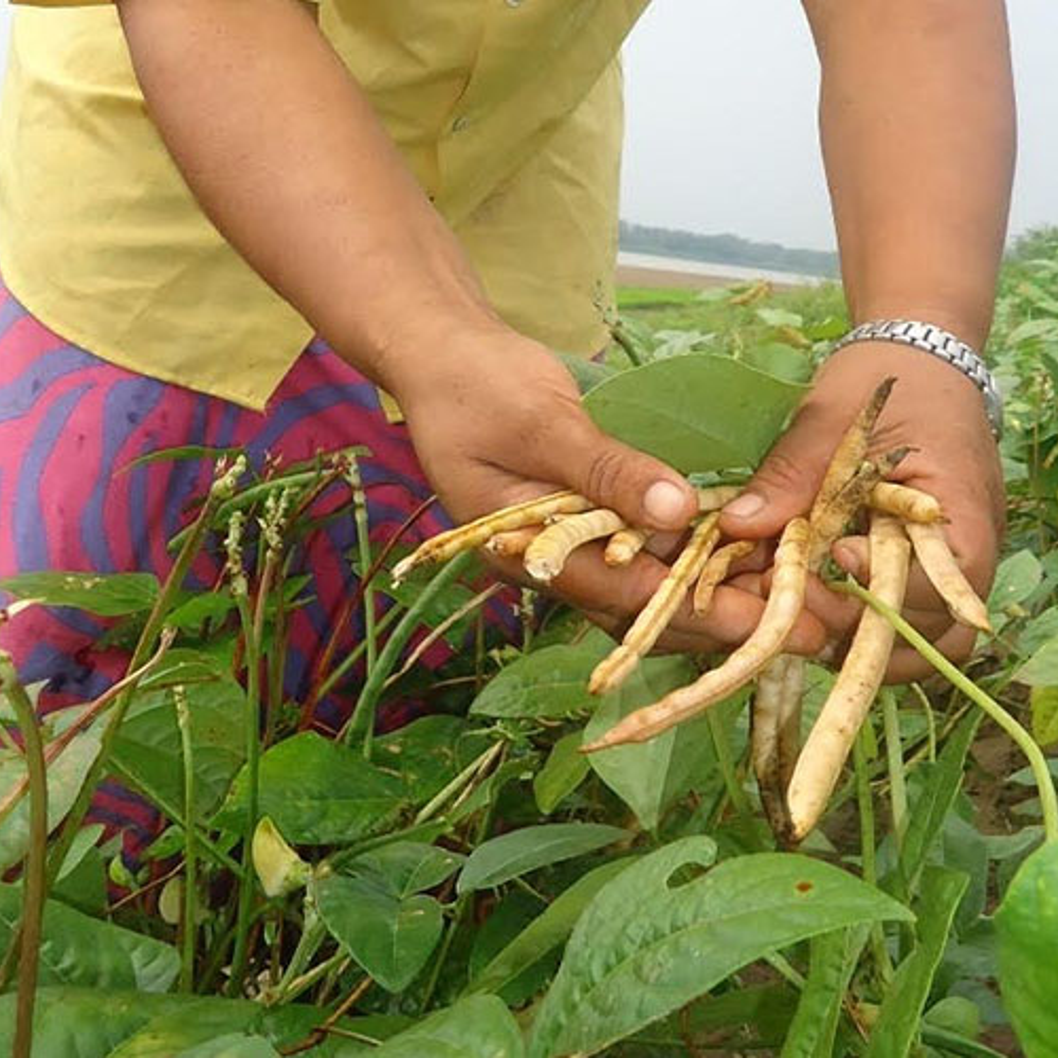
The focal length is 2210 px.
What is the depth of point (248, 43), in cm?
86.4
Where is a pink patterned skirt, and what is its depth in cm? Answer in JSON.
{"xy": [104, 508], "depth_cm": 113.4}
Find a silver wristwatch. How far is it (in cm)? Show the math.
Pixel: (936, 350)
Edge pixels: (870, 320), (1001, 394)
Size in pixels = √((1001 − 870)² + (394 − 320)²) = 150 px
Actual size ≈ 6.0 cm
Depth = focal length × actual size ÷ size in pixels = 2210 × 6.0 ÷ 150 = 88.4 cm
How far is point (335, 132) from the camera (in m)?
0.854
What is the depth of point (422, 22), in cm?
109.4
